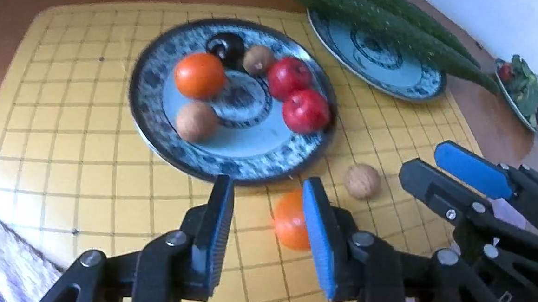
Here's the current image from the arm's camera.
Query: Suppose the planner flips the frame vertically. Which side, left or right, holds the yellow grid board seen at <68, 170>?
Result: Left.
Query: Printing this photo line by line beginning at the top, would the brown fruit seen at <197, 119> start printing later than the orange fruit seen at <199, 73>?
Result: Yes.
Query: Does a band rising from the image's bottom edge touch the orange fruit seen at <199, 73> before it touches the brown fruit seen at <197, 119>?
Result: No.
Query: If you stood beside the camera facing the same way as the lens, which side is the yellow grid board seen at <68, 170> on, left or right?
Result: Left.
